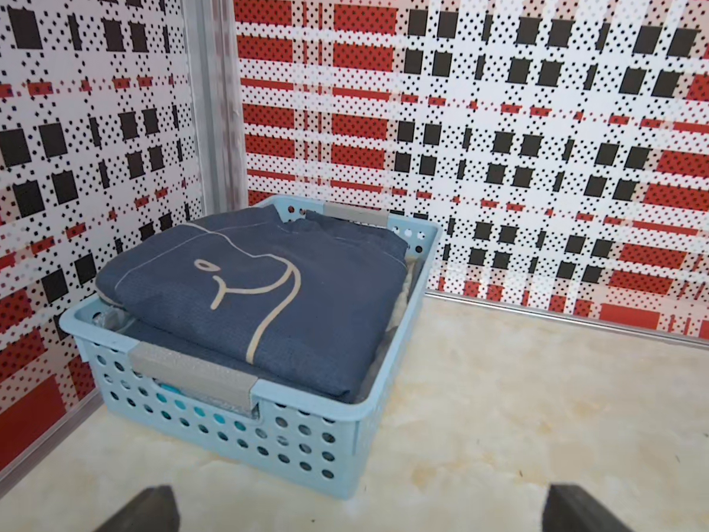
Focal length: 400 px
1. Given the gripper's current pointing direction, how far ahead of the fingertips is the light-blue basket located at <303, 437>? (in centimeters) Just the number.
10.5
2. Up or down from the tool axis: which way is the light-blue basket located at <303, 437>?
down
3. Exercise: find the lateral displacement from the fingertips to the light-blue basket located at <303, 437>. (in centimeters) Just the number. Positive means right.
-3.0
